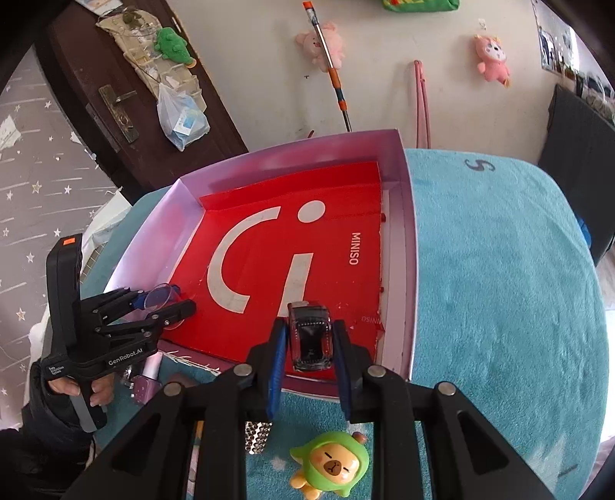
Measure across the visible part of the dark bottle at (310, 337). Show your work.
True size ≈ 3.8 cm
Edges: (308, 302), (313, 371)
Size in pixels = √((313 − 308)² + (371 − 302)²) = 69 px
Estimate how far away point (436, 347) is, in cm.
13.9
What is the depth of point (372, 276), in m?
0.184
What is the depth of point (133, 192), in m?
0.644
